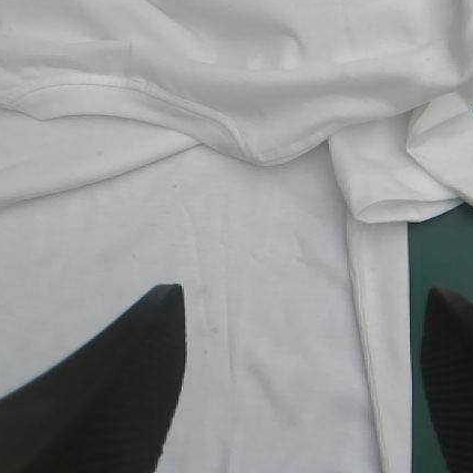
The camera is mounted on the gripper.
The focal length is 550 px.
[request] What distance along the pointing axis separates the jaws from the doubled-over sleeve at <432, 163>?
[A] 20 cm
[B] 14 cm
[C] 10 cm
[D] 28 cm
[reply] [A]
